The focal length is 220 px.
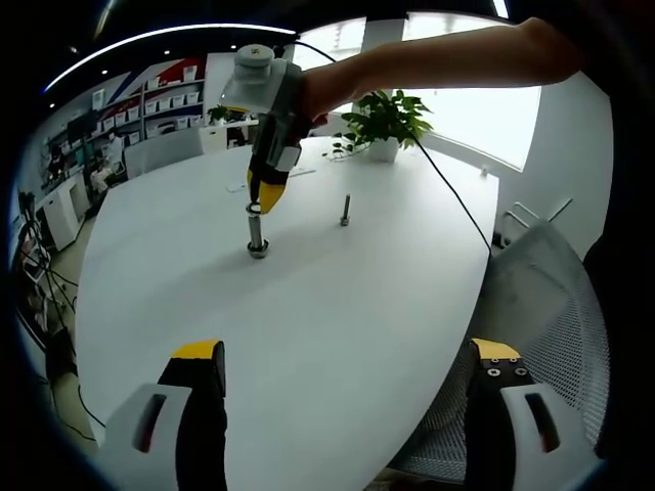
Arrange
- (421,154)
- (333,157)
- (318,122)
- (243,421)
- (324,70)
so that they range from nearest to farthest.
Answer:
(243,421)
(324,70)
(318,122)
(333,157)
(421,154)

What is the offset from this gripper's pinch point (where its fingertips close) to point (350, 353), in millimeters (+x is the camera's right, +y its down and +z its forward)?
(7, 47, 89)

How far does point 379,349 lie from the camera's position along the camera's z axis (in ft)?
0.695

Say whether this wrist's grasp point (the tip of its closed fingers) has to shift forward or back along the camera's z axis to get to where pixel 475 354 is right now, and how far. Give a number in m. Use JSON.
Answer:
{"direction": "back", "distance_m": 0.029}

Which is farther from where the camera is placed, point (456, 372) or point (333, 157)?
point (333, 157)

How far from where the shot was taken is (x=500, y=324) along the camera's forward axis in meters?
0.237

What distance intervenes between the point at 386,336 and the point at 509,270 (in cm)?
28.3

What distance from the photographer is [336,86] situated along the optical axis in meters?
0.177

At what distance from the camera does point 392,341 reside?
22.1 centimetres

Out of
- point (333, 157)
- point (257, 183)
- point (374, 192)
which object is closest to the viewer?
point (257, 183)

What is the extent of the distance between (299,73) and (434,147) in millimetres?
2660

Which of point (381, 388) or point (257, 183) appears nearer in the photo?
point (381, 388)

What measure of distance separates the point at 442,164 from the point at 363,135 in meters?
0.693

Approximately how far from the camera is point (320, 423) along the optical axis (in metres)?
0.142

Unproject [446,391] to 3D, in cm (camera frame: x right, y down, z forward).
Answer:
(11.1, 14.6, 17.0)

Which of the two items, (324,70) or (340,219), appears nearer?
(324,70)

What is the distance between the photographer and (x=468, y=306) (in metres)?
0.271

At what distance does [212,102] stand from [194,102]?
0.411m

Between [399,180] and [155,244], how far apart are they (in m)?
0.738

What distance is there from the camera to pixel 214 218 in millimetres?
382

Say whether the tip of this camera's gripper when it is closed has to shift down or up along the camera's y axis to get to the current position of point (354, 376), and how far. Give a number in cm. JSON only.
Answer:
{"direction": "down", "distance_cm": 6.3}

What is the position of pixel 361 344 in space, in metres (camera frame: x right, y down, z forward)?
(0.023, 0.100, 0.215)

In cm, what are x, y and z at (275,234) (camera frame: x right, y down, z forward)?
(-10.9, -2.7, 35.8)

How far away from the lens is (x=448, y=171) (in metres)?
1.063

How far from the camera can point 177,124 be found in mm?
2927

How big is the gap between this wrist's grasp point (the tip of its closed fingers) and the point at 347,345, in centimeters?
10.6

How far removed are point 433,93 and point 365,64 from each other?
2.790 m
